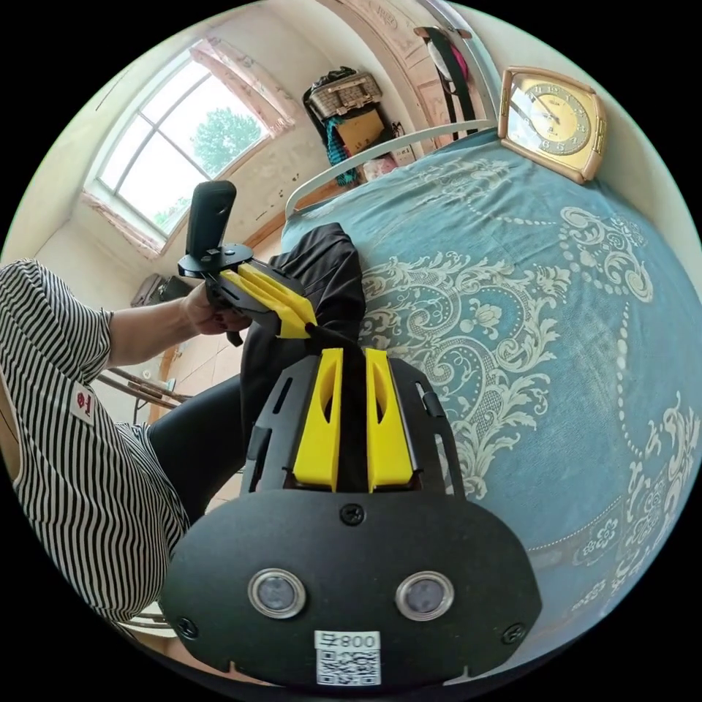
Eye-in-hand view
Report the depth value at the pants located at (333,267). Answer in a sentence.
In camera coordinates, the pants located at (333,267) has a depth of 38.0 centimetres.
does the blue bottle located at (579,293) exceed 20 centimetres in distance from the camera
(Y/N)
I can't find the blue bottle in this picture.
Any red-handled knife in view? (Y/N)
N.
